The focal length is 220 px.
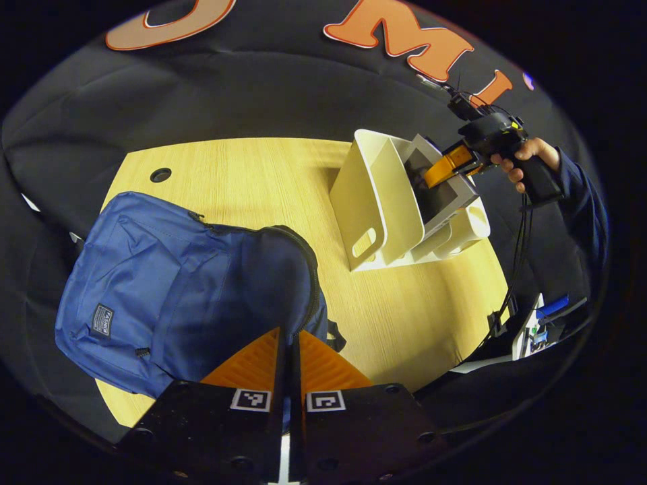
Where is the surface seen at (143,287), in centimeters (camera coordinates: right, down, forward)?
(-21.9, 6.3, 19.1)

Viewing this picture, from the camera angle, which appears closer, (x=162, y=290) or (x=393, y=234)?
(x=162, y=290)

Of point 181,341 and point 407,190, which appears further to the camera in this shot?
point 407,190

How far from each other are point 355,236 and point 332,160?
32.2cm

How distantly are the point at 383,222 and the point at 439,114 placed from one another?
0.517 meters

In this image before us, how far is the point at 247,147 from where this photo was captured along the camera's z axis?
20.88 inches

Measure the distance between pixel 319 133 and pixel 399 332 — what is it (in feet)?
2.158

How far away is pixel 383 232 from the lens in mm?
328

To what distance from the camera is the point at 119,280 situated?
17.2 centimetres

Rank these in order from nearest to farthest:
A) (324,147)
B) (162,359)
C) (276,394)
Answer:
1. (276,394)
2. (162,359)
3. (324,147)

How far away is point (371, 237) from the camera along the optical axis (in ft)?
1.277

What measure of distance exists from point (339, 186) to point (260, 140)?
31.3 cm

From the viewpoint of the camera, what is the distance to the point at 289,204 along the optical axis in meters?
0.475

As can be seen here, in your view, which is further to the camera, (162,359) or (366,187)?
(366,187)

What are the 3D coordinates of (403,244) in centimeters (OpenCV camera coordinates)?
(16.1, 0.3, 41.1)

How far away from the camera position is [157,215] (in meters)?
0.231

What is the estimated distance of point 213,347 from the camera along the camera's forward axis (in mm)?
193

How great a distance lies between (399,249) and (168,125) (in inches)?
25.36

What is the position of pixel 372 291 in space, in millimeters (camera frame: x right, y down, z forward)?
(104, 113, 430)

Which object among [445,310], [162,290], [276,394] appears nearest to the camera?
[276,394]

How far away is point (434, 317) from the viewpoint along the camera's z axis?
45.0cm

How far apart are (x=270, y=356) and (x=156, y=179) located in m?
0.544

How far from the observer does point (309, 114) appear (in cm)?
51.0
